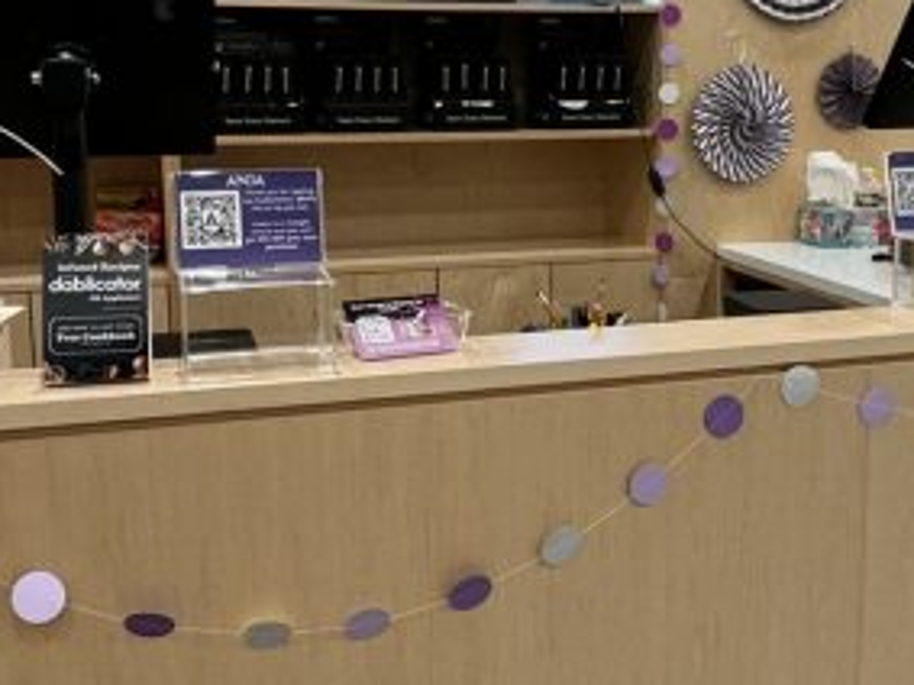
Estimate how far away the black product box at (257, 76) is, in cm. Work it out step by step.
Endpoints: (262, 20), (262, 134)
Actual span ≈ 27.8 cm
Span in the image = 134 - 20 = 114 px
Focal length ≈ 1310 px
Depth = focal length * actual span / span in the image = 1310 * 27.8 / 114 = 319.5 cm
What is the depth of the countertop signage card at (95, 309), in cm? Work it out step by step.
Endpoints: (95, 231), (95, 384)
Actual span ≈ 16.2 cm
Span in the image = 384 - 231 = 153 px
Depth = focal length * actual span / span in the image = 1310 * 16.2 / 153 = 138.7 cm
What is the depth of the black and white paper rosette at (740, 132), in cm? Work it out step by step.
Endpoints: (740, 62), (740, 188)
Actual span ≈ 33.3 cm
Span in the image = 188 - 62 = 126 px
Depth = focal length * actual span / span in the image = 1310 * 33.3 / 126 = 346.2 cm
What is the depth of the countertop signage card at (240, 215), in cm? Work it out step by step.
Endpoints: (172, 222), (324, 222)
Actual span ≈ 16.9 cm
Span in the image = 324 - 172 = 152 px
Depth = focal length * actual span / span in the image = 1310 * 16.9 / 152 = 145.7 cm
